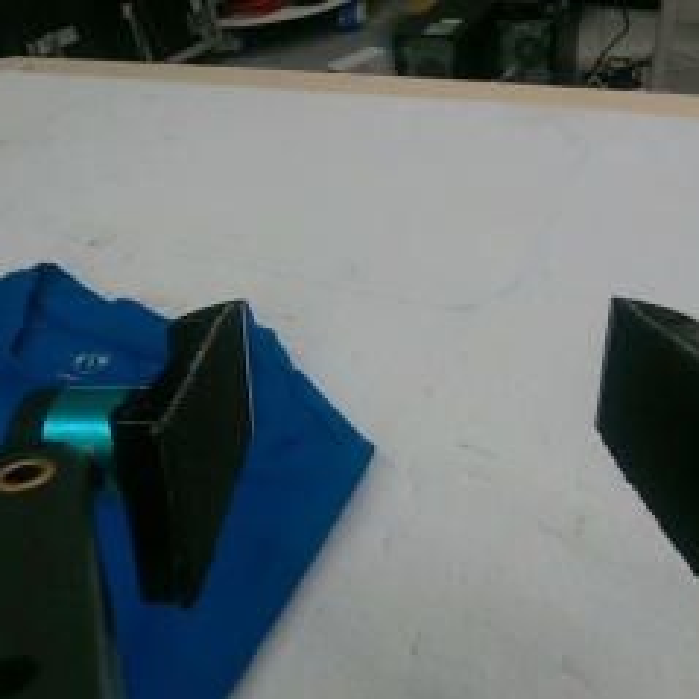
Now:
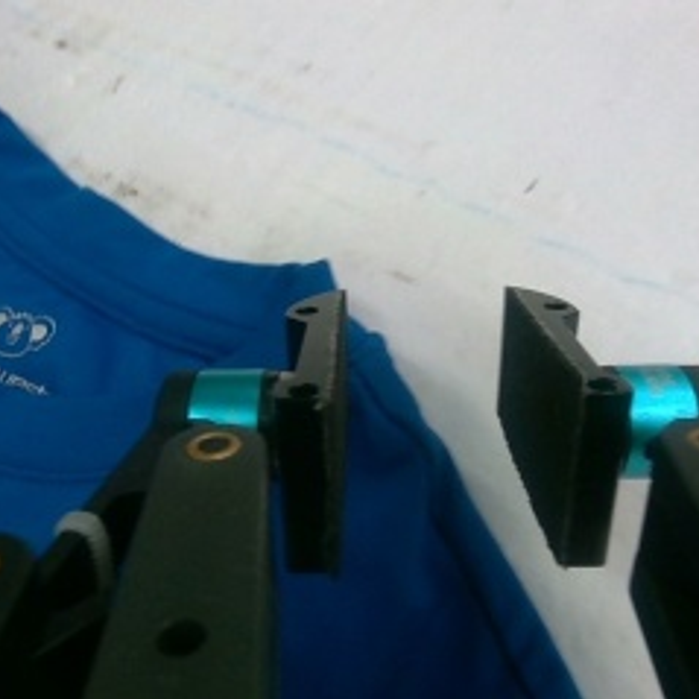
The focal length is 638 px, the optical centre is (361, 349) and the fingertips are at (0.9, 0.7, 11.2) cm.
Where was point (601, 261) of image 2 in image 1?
[385, 297]
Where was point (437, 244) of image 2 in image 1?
[305, 301]
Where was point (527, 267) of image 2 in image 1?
[350, 305]
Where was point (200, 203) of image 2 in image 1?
[180, 303]
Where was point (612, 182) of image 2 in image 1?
[391, 264]
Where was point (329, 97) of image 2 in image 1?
[246, 248]
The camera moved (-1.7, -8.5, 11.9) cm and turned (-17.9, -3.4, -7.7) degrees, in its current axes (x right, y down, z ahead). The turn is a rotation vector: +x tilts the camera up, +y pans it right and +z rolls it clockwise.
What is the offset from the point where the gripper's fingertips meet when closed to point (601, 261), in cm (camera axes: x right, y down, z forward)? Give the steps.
Match in image 1: (385, 297)
Lens distortion: small
Corrected for the turn = (385, 297) rotated by (17.9, 3.4, 7.7) degrees = (448, 91)
Shift in y = 91 − 261 = -170 px
Pixels from centre = 91 − 349 = -258 px
Depth = (focal length × move down − pixels from centre × move ahead) ÷ shift = (638 × (-8.5) − (-258) × 11.9) ÷ (-170) = (-5423 − (-3070.2)) ÷ (-170) = -2352.8 ÷ (-170) = 13.8 cm
Right of the camera = (x − centre x) × depth ÷ focal length = (601 − 361) × 13.8 ÷ 638 = 5.2 cm
Down from the camera = (y − centre y) × depth ÷ focal length = (261 − 349) × 13.8 ÷ 638 = -1.9 cm
From the fingertips = (right, down, depth) − fingertips = (5.2, -1.9, 13.8) − (0.9, 0.7, 11.2) = (4.3, -2.6, 2.6) cm
If I closed now, would that point be between the fingertips? no
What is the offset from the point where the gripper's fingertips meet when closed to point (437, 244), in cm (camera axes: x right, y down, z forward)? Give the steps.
Match in image 1: (305, 301)
Lens distortion: small
Corrected for the turn = (305, 301) rotated by (17.9, 3.4, 7.7) degrees = (362, 84)
Shift in y = 84 − 244 = -160 px
Pixels from centre = 84 − 349 = -265 px
Depth = (focal length × move down − pixels from centre × move ahead) ÷ shift = (638 × (-8.5) − (-265) × 11.9) ÷ (-160) = (-5423 − (-3153.5)) ÷ (-160) = -2269.5 ÷ (-160) = 14.2 cm
Right of the camera = (x − centre x) × depth ÷ focal length = (437 − 361) × 14.2 ÷ 638 = 1.7 cm
Down from the camera = (y − centre y) × depth ÷ focal length = (244 − 349) × 14.2 ÷ 638 = -2.3 cm
From the fingertips = (right, down, depth) − fingertips = (1.7, -2.3, 14.2) − (0.9, 0.7, 11.2) = (0.8, -3.0, 3.0) cm
If I closed now, would that point be between the fingertips? no
